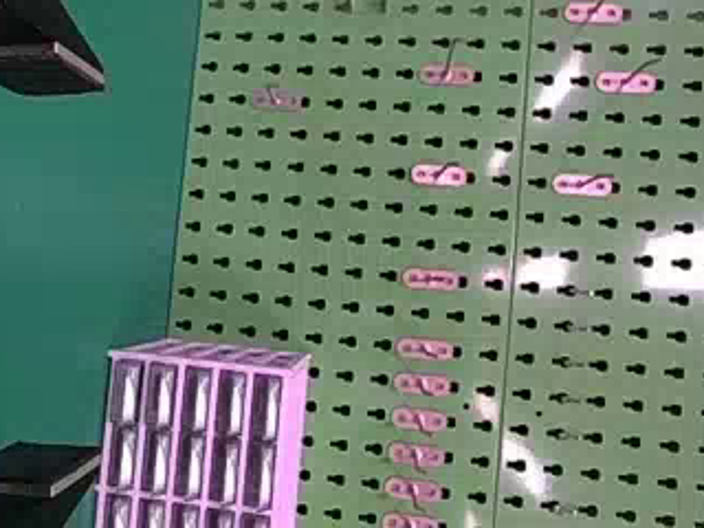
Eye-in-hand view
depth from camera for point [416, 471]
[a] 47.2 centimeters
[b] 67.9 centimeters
[b] 67.9 centimeters
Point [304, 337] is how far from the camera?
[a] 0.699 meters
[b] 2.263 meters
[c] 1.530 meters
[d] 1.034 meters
[a] 0.699 meters
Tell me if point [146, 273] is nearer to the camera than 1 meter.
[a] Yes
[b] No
[a] Yes
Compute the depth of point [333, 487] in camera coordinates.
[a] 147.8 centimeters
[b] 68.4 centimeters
[b] 68.4 centimeters
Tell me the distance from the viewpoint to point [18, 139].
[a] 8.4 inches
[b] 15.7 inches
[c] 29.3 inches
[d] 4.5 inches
[b] 15.7 inches
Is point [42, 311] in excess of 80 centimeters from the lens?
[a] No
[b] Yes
[a] No
